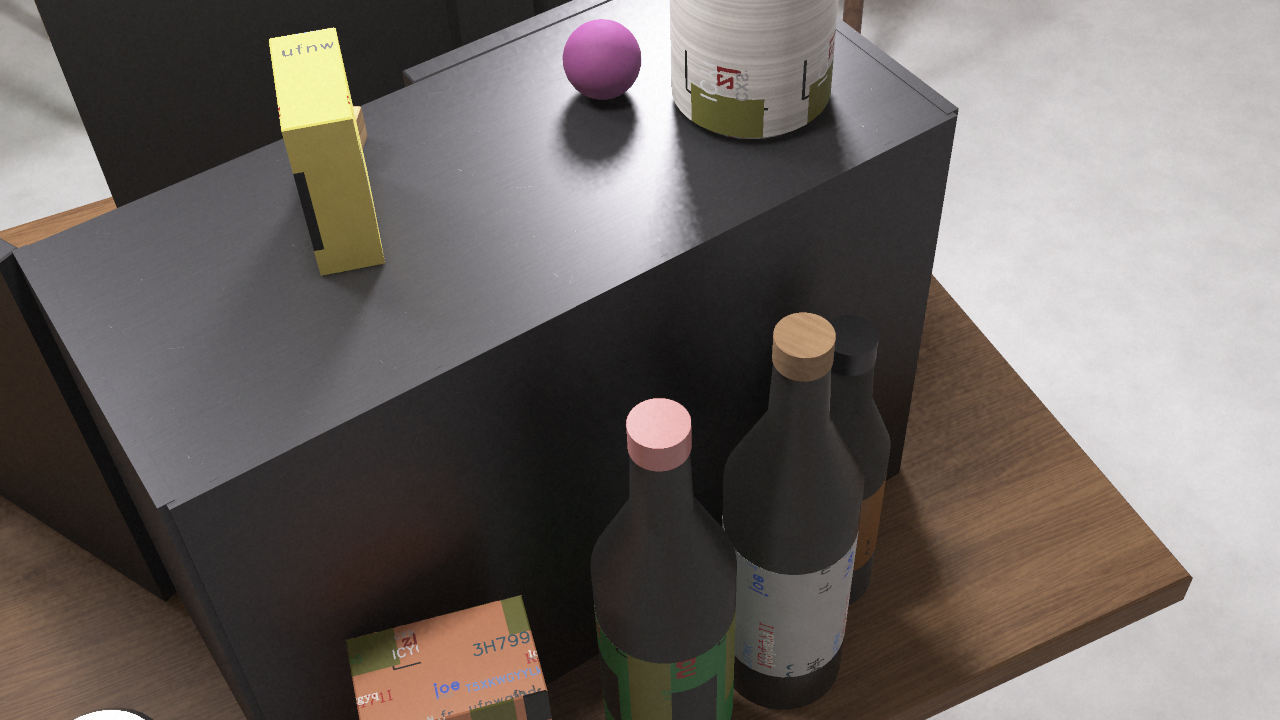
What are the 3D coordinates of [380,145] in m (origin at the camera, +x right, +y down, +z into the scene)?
(-0.139, -0.115, 0.797)

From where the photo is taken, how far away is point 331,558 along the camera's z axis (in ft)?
2.386

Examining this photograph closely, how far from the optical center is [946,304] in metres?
1.141

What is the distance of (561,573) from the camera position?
2.822ft

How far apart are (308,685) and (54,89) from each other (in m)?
1.885

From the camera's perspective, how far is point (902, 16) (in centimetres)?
245.2

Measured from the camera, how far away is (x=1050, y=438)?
3.451 ft

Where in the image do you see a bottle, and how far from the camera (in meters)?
[664, 584], 0.735 meters

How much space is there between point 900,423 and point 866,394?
6.52 inches

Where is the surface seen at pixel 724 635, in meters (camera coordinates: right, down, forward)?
(0.044, 0.145, 0.782)

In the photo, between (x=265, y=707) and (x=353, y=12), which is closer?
(x=265, y=707)

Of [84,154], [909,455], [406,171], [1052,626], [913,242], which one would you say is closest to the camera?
[406,171]

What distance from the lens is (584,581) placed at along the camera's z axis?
0.881 meters

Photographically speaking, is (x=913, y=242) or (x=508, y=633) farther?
(x=913, y=242)

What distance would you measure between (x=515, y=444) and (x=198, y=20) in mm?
393

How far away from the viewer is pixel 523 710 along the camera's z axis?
76.0 centimetres

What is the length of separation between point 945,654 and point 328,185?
49.7 cm

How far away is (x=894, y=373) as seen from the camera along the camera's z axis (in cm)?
94.1
